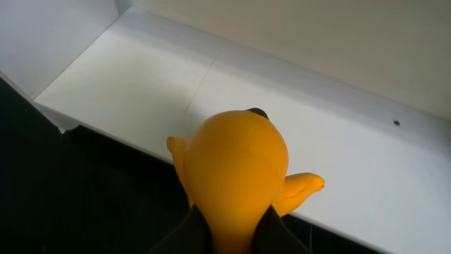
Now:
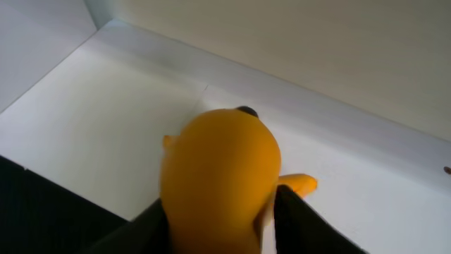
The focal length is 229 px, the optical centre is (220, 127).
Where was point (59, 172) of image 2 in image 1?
[105, 124]
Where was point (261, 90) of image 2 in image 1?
[257, 65]
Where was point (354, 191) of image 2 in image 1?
[326, 137]
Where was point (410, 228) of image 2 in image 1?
[364, 160]
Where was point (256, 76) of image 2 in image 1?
[252, 55]
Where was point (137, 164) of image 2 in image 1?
[164, 118]
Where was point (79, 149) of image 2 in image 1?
[118, 108]
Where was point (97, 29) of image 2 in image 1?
[119, 14]
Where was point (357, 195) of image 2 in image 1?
[328, 139]
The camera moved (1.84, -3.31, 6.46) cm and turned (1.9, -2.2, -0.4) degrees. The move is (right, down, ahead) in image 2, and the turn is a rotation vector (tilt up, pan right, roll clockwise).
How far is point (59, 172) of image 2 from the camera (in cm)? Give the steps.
In image 1: (105, 124)
Lens distortion: small
With the camera's turn undone = (105, 124) rotated by (-1.9, 2.2, 0.4) degrees = (116, 131)
Shift in x = 116 − 59 = 57 px
Pixels from centre = 116 − 220 = -104 px
Depth = (focal length × move right − pixels from centre × move ahead) ÷ shift = (229 × 1.84 − (-104) × 6.46) ÷ 57 = (421.36 − (-671.84)) ÷ 57 = 1093.2 ÷ 57 = 19.2 cm
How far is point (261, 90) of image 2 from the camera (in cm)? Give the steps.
In image 1: (257, 65)
Lens distortion: small
With the camera's turn undone = (257, 65) rotated by (-1.9, 2.2, 0.4) degrees = (266, 73)
Shift in y = 73 − 90 = -17 px
Pixels from centre = 73 − 127 = -54 px
Depth = (focal length × move down − pixels from centre × move ahead) ÷ shift = (229 × (-3.31) − (-54) × 6.46) ÷ (-17) = (-757.99 − (-348.84)) ÷ (-17) = -409.15 ÷ (-17) = 24.1 cm
